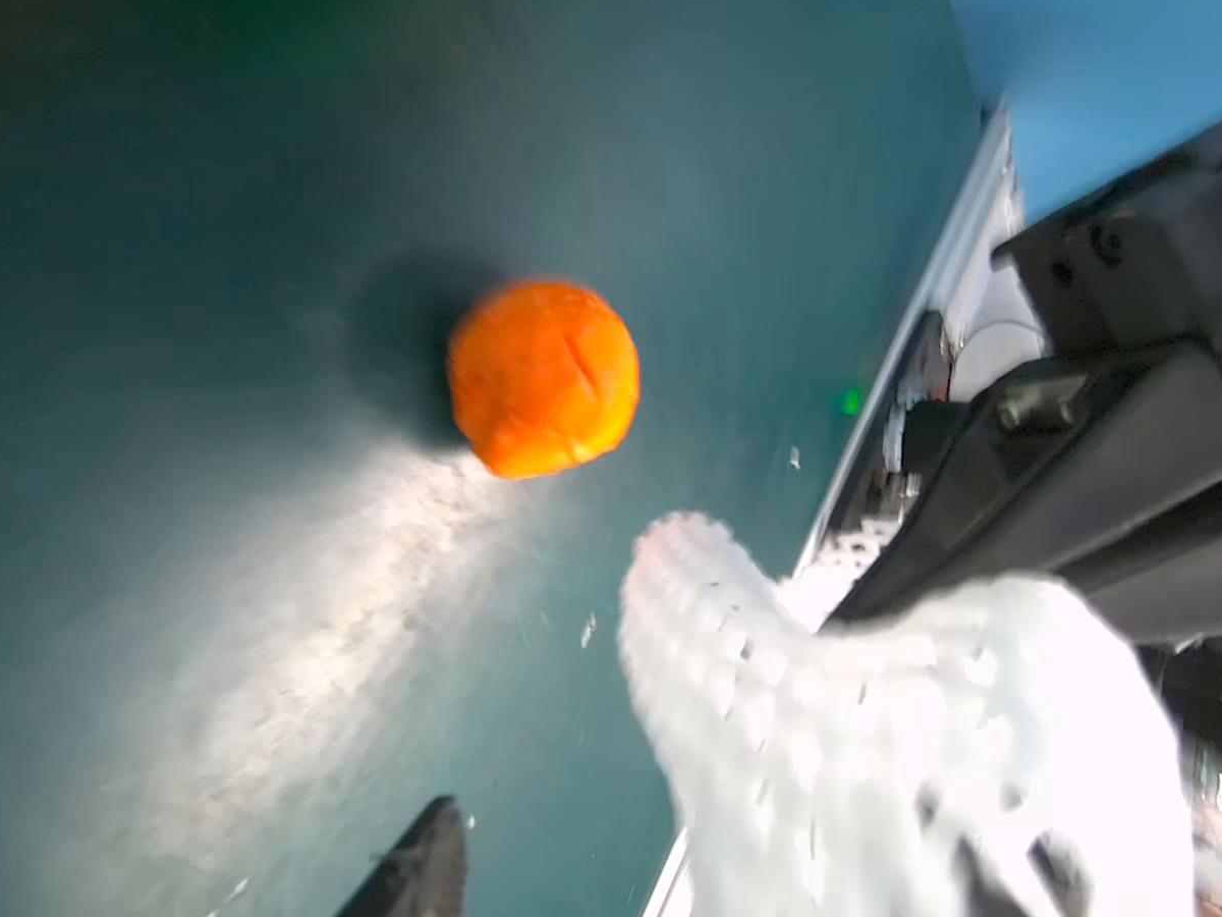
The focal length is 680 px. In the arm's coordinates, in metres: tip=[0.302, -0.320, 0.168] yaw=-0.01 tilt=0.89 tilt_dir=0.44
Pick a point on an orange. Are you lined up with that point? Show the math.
Orange: at (542, 347)
Spot straight below the gripper: (286, 541)
Error right in the picture ≈ 0.066 m
Error up in the picture ≈ 0.051 m
Picture right, in the arm's axes = (cos(yaw), sin(yaw)) = (cos(-0.01), sin(-0.01)) = (1.000, -0.010)
Picture up, in the arm's axes = (-sin(yaw), cos(yaw)) = (0.010, 1.000)
Move = error right * picture right + error up * picture up = 0.066 * (1.000, -0.010) + 0.051 * (0.010, 1.000) = (0.067, 0.050) m
Target = tip + move = (0.302, -0.320) + (0.067, 0.050) = (0.369, -0.270) m
Distance to move = sqrt(0.067^2 + 0.050^2) = 0.084 m
Lined up (within 0.02 m)? 0.084 >= 0.02, so no
